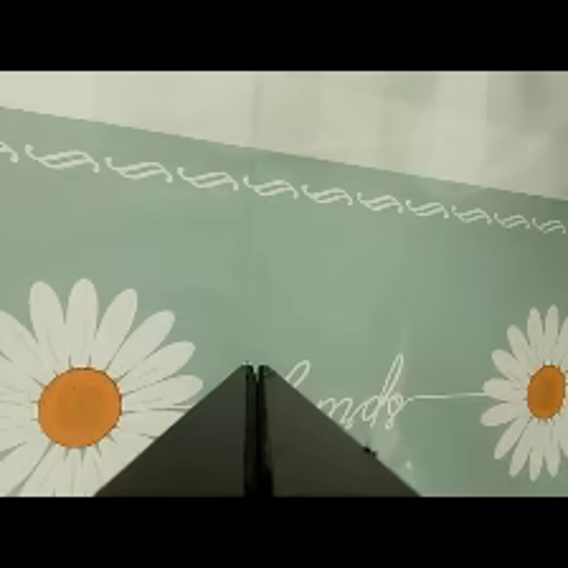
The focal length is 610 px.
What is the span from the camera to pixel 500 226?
1.303 ft

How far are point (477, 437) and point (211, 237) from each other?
8.89 inches

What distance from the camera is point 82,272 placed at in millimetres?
282

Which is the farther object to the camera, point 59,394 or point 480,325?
point 480,325

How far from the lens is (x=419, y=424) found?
37.7cm

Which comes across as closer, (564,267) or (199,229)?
(199,229)

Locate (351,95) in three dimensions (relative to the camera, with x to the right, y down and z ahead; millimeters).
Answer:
(48, -111, 341)

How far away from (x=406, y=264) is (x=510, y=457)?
0.160 metres

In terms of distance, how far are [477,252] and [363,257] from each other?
0.088 m

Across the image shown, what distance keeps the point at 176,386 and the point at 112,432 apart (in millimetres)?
37

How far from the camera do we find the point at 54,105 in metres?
0.271

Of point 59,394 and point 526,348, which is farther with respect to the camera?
point 526,348

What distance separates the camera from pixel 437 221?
37.4 cm

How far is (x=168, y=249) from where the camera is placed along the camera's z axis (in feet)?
0.984

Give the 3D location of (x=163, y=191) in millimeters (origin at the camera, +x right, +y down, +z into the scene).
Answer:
(-49, -50, 296)

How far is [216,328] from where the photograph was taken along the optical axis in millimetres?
314

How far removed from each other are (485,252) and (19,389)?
0.945 ft

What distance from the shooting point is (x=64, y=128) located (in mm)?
274

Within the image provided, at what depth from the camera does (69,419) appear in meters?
0.283

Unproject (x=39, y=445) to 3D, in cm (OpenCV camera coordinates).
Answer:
(-10.3, 6.9, 27.8)

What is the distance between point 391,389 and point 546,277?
14.6 centimetres
